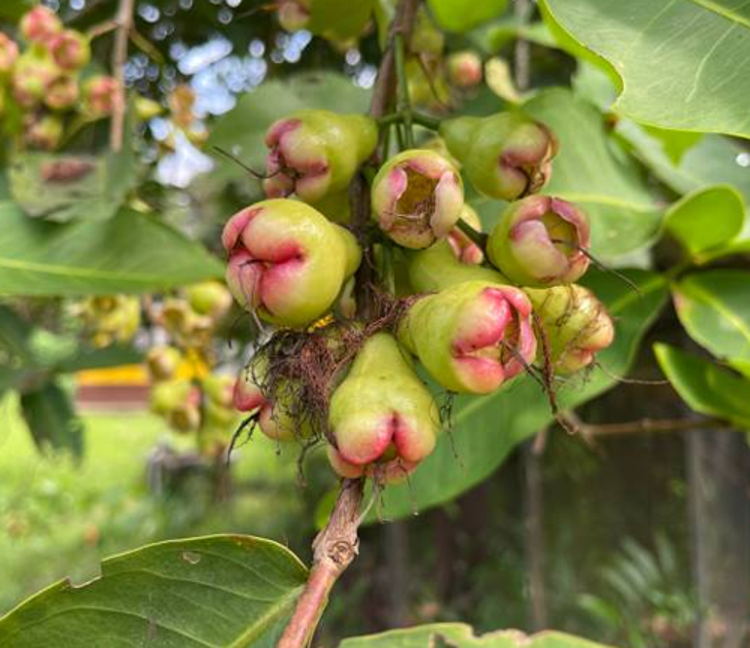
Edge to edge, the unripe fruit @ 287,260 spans 37 millimeters.
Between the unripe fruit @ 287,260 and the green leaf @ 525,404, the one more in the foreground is the unripe fruit.
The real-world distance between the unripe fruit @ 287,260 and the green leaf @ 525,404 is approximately 206 millimeters.
